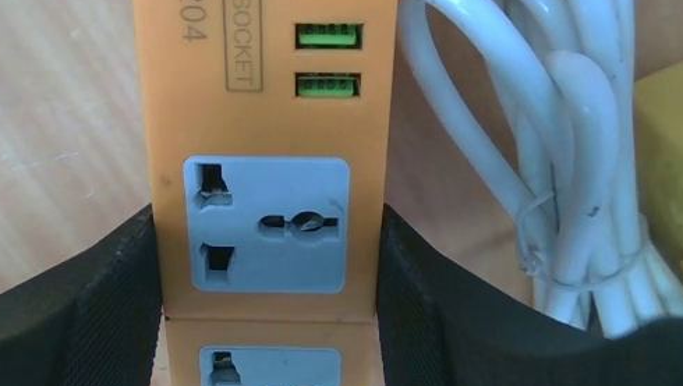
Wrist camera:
Query: I'd like to know the distance between the surface at 325,382 and the surface at 588,197. A rough figure will do. Tell me briefly.
Result: roughly 0.07 m
Query: I'd like to know the distance between the surface at 142,244 and the surface at 10,301. A rough figure will do. Tell me briefly.
Result: roughly 0.03 m
Query: I'd like to know the distance between the surface at 11,321 and the surface at 420,344. A rough figure will do. Tell me briefly.
Result: roughly 0.06 m
Query: From the camera's point of view, is the surface at 10,301 more than 0.04 m away?
Result: Yes.
Query: How far is the surface at 142,244 from where the picture was taken? A rough figure will do. Tell me briefly.
Result: Estimated at 0.12 m.
